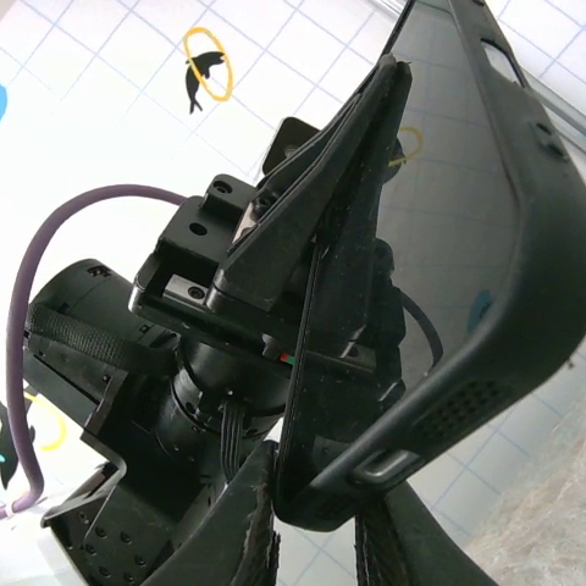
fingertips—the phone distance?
It measures 0.063 metres.
